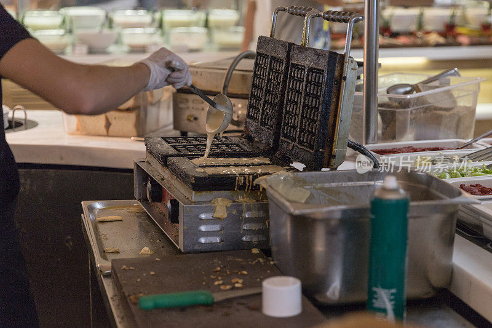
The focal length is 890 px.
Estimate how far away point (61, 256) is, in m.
2.720
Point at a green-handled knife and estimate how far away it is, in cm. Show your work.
Position in the image: (191, 298)
Edge pixels: (138, 303), (260, 292)
Apparent size = sqrt((260 - 138)^2 + (303 - 292)^2) = 122 px
Physical size: about 20.5 cm
Depth = focal length * physical size / apparent size = 890 * 20.5 / 122 = 149.5 cm
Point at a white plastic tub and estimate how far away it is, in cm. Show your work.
Position in the image: (424, 145)
Edge pixels: (366, 148), (483, 145)
Apparent size = sqrt((483 - 366)^2 + (148 - 145)^2) = 117 px
Physical size: about 32.0 cm
Depth = focal length * physical size / apparent size = 890 * 32.0 / 117 = 243.4 cm
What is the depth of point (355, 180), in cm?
172.7
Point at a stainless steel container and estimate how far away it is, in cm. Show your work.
Position in the image: (345, 231)
Edge pixels: (270, 228), (452, 233)
Apparent size = sqrt((452 - 270)^2 + (233 - 228)^2) = 182 px
Physical size: about 31.7 cm
Depth = focal length * physical size / apparent size = 890 * 31.7 / 182 = 155.0 cm
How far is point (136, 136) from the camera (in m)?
2.841
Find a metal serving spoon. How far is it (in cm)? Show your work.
Position in the image: (214, 106)
Edge pixels: (172, 60), (228, 125)
Apparent size = sqrt((228 - 172)^2 + (125 - 60)^2) = 86 px
Physical size: about 19.8 cm
Depth = focal length * physical size / apparent size = 890 * 19.8 / 86 = 204.9 cm
